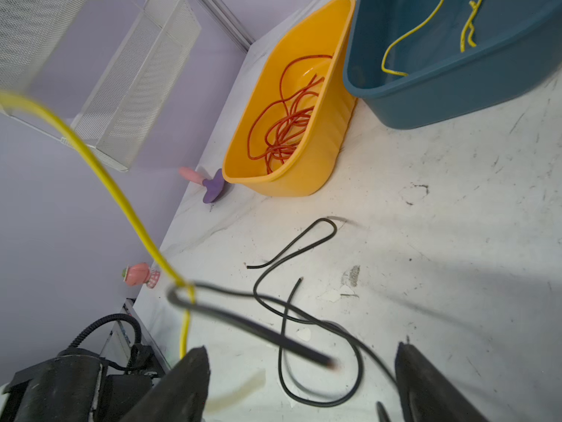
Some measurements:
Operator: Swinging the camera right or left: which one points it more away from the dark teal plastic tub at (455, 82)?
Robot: left
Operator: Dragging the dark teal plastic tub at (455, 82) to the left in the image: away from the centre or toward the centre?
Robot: toward the centre
